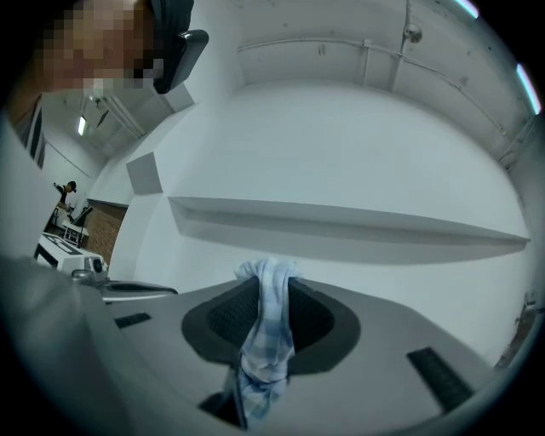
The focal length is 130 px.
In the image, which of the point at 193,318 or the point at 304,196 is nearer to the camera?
the point at 193,318

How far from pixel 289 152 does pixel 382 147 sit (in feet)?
1.39

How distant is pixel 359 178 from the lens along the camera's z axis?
0.38m

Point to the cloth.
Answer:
(267, 341)

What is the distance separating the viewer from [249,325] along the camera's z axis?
0.09 metres

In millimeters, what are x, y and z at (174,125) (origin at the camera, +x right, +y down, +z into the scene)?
(-502, -475, 488)

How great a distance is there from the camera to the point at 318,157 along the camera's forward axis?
446 millimetres

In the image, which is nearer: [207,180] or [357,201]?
[357,201]

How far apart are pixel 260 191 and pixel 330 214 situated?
0.25 m

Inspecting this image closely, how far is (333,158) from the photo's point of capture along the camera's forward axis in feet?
1.42

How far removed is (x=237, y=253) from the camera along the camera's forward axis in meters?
0.52

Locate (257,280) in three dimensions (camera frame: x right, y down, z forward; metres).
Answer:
(-0.012, 0.053, 0.101)

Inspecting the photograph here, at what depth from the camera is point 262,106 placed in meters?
0.72

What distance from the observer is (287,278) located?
10.0 cm

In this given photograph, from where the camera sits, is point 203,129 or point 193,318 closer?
point 193,318

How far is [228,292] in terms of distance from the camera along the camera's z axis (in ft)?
0.26

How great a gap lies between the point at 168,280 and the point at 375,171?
3.433 feet

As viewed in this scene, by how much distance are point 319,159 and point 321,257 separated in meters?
0.37
